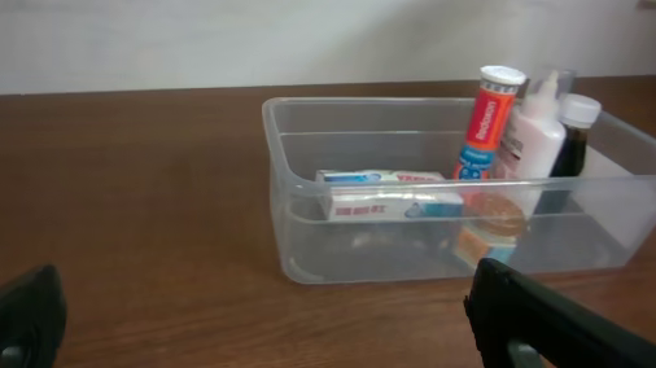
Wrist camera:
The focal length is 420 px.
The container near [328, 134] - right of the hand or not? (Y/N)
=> Y.
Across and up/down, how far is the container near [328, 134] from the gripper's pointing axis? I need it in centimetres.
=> 5.3 right, 9.6 down
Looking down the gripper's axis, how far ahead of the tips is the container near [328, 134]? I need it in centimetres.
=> 27.5
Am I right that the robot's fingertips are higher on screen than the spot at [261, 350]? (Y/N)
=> Y.
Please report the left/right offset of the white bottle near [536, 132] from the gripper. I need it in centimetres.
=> 22.4 right
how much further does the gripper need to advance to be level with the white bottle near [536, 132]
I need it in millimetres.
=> 247
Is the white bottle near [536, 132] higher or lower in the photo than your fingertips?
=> Higher.
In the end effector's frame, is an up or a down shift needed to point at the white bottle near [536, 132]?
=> down
